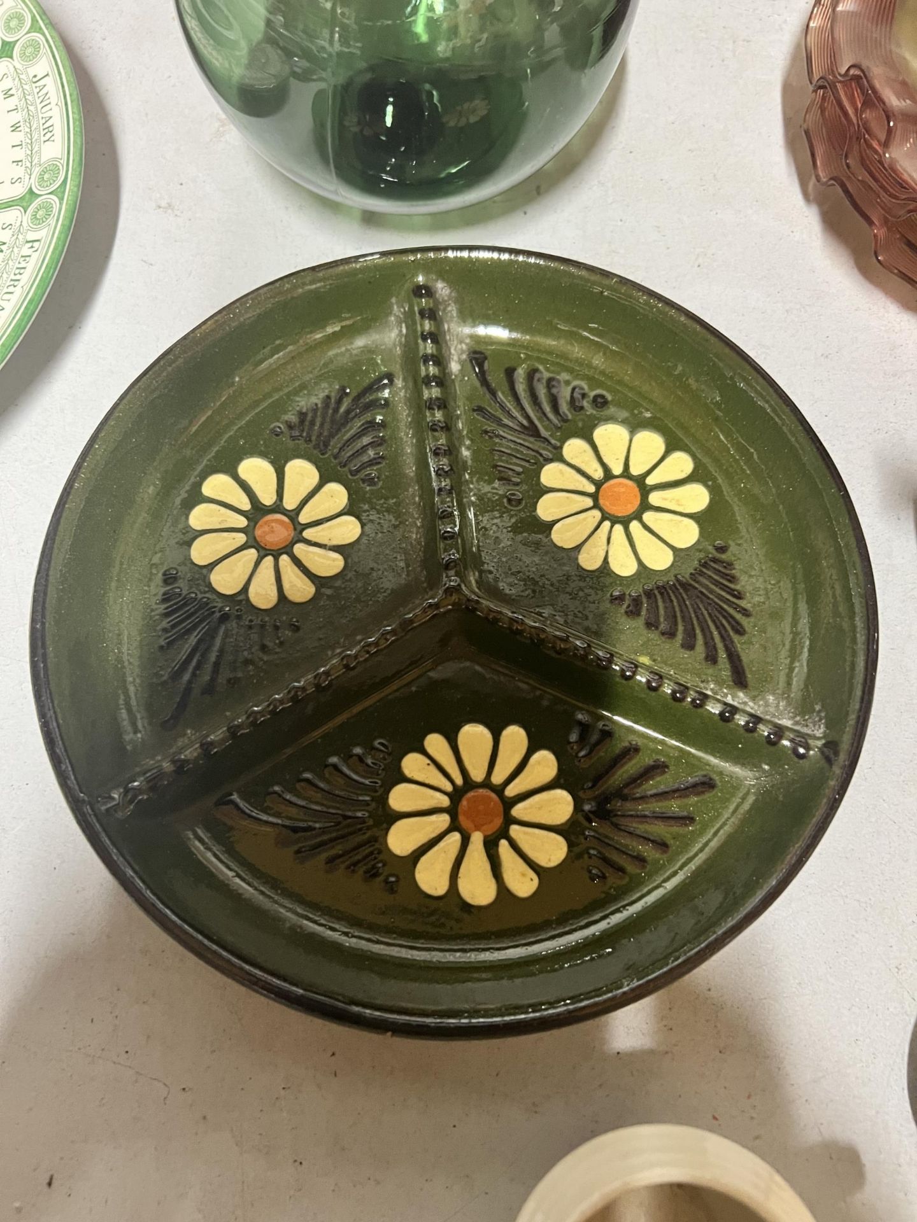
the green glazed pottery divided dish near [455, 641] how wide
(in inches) about 9.8 in
